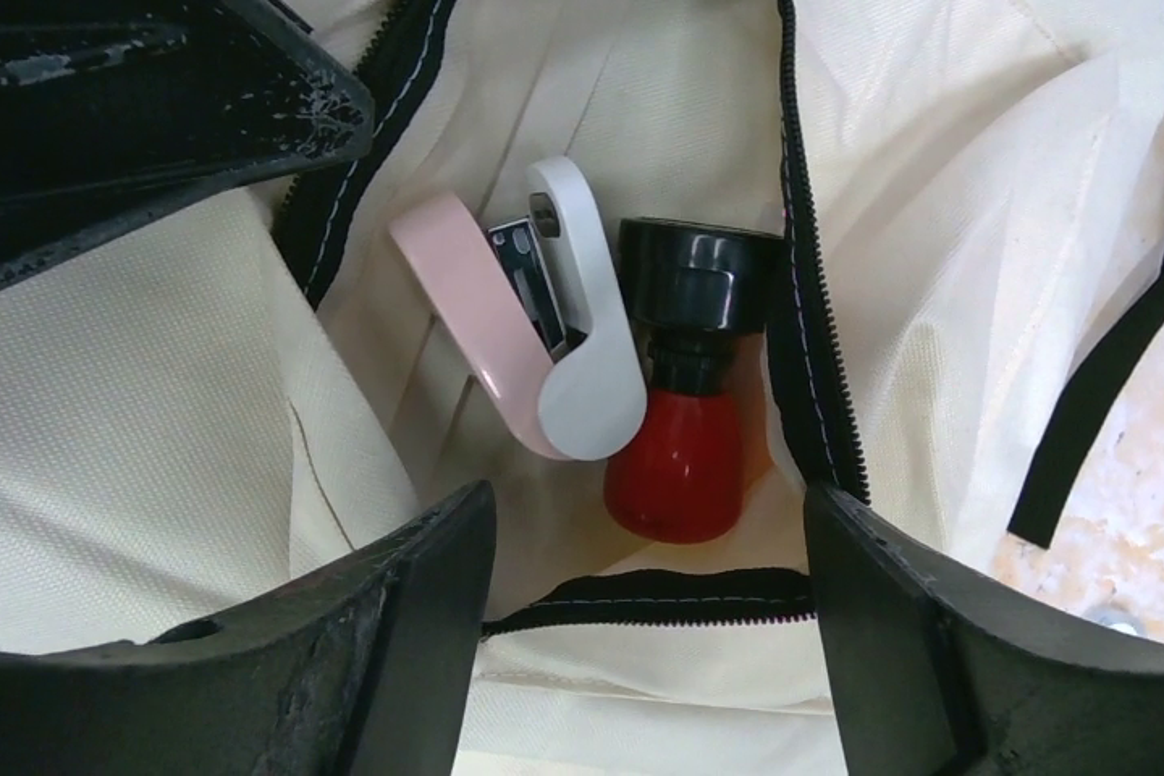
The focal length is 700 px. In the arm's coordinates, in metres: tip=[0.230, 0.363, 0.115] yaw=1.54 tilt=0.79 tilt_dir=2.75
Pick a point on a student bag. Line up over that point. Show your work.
Student bag: at (144, 435)
Spot straight below the gripper: (625, 469)
Gap right in the image ≈ -0.098 m
Gap up in the image ≈ 0.012 m
Image right, in the arm's axes = (cos(yaw), sin(yaw)) = (cos(1.54), sin(1.54)) = (0.031, 1.000)
Image up, in the arm's axes = (-sin(yaw), cos(yaw)) = (-1.000, 0.031)
Move = gap right * image right + gap up * image up = -0.098 * (0.031, 1.000) + 0.012 * (-1.000, 0.031) = (-0.015, -0.098) m
Target = tip + move = (0.230, 0.363) + (-0.015, -0.098) = (0.215, 0.265) m
Length of the move = sqrt((-0.015)^2 + (-0.098)^2) = 0.099 m
Already lined up (within 0.02 m)? 0.099 >= 0.02, so no
